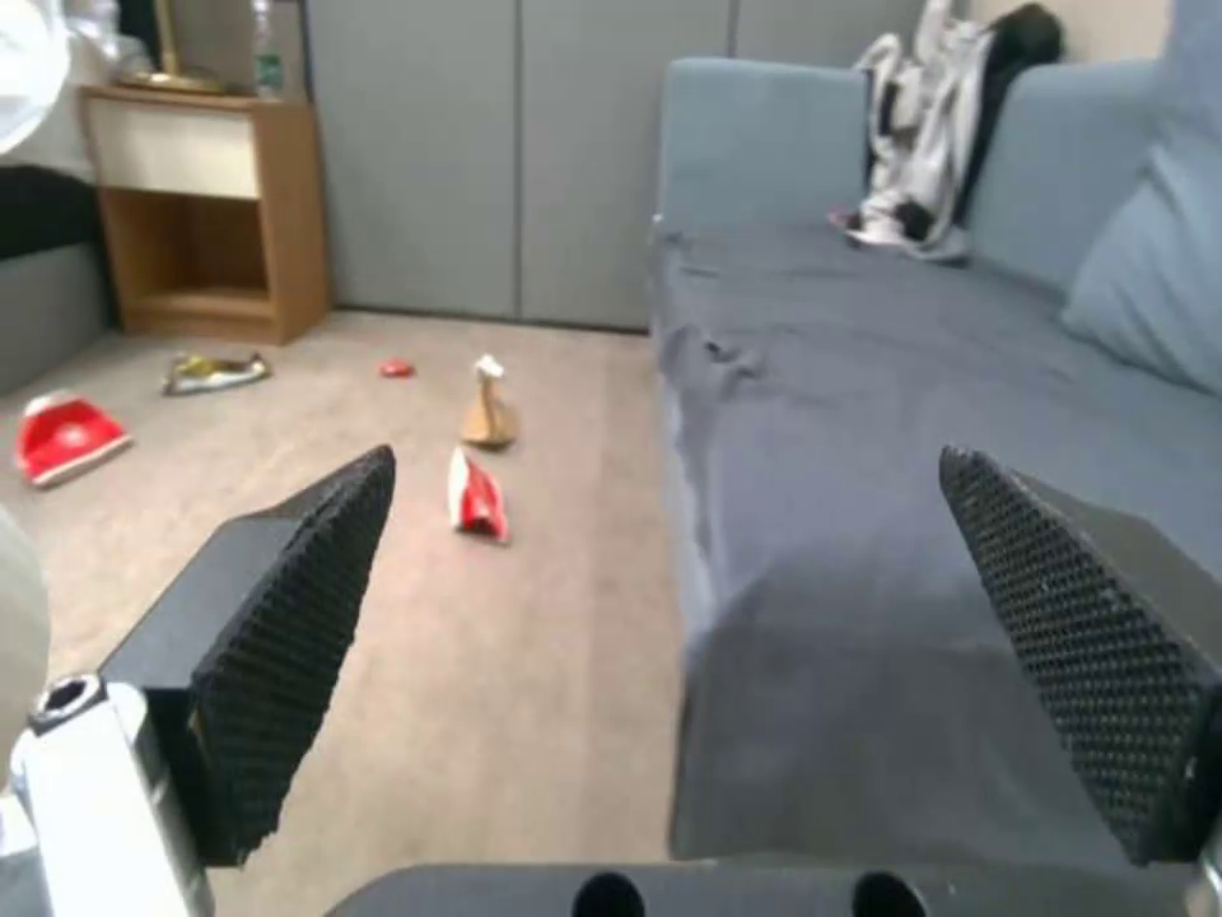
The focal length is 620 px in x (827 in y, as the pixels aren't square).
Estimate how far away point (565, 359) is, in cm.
160.0
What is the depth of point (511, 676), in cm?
66.7
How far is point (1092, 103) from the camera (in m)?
0.994
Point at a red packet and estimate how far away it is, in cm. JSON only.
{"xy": [477, 501], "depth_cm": 91.5}
